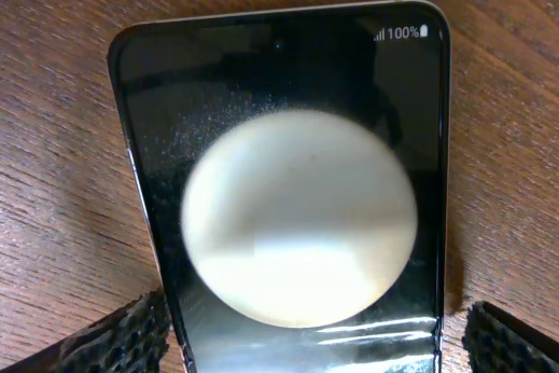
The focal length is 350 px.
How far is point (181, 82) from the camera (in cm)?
7.5
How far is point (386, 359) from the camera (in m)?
0.10
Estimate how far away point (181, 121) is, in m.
0.08
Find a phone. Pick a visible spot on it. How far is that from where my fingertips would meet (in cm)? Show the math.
Where the fingertips would meet: pixel (320, 318), depth ~ 9.5 cm
Phone: pixel (346, 64), depth ~ 7.5 cm
Forward = object depth - fingertip depth = 7.5 - 9.5 = -2.0 cm
Right of the fingertips ~ 0.6 cm
Down from the fingertips ~ -6.2 cm
Straight-line distance = sqrt(forward**2 + right**2 + down**2) = sqrt((-2.0)**2 + 0.6**2 + (-6.2)**2) = 6.5 cm
